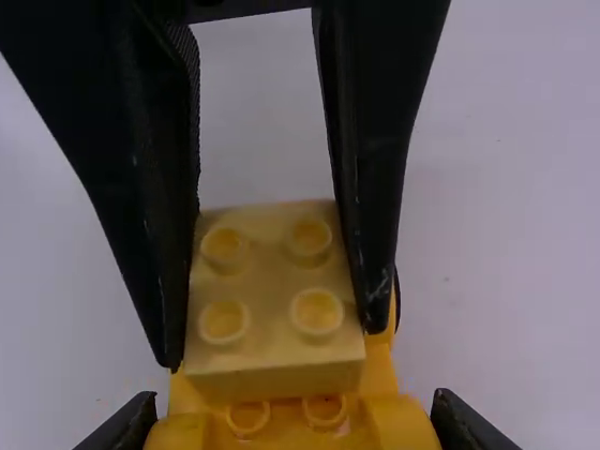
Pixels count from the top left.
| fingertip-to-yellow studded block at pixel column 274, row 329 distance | 29 mm |
